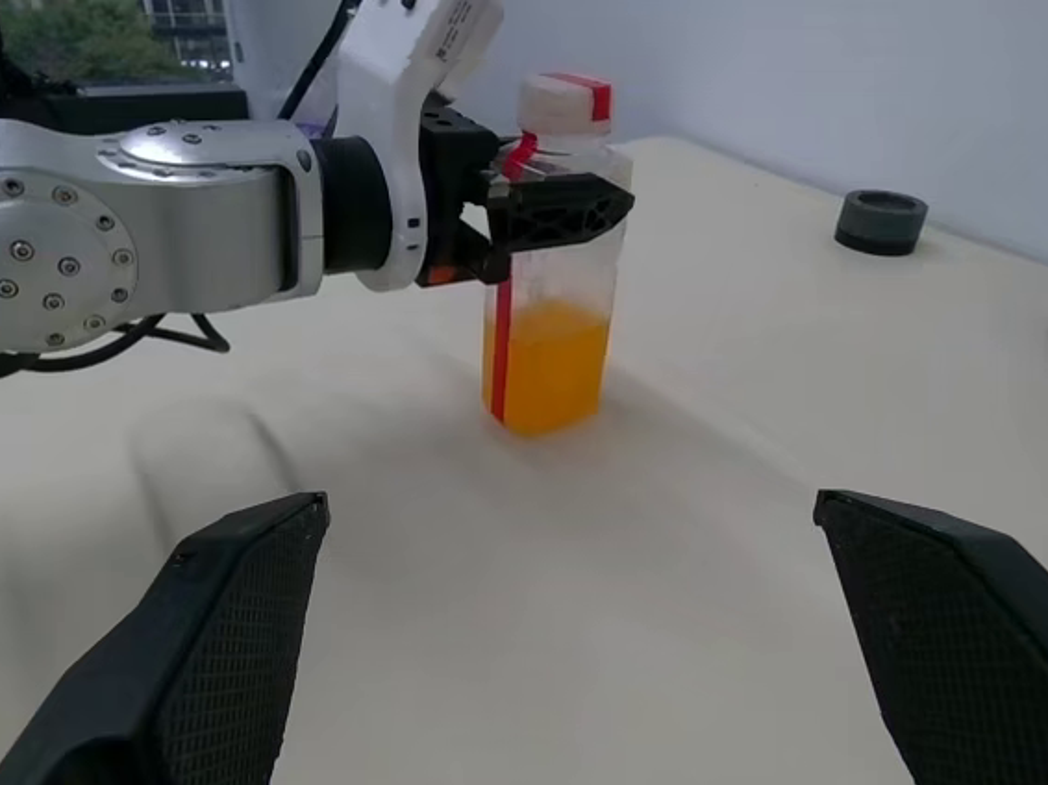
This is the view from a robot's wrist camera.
**Question:** In the actual world, the white cap located at <560, 102> is how far from the bottle located at <548, 319> (millimetres)?
**Answer:** About 91 mm, straight-line.

**Question:** teleop here, will the white cap fit between the pads at 60 mm open? Return a boolean.
**Answer:** True

**Question:** What's farther from the viewpoint: the white cap or the bottle?
**Answer:** The bottle is deeper.

**Question:** Give me a length estimate for the white cap. (in millimetres)
**Answer:** Looks like 38 mm.

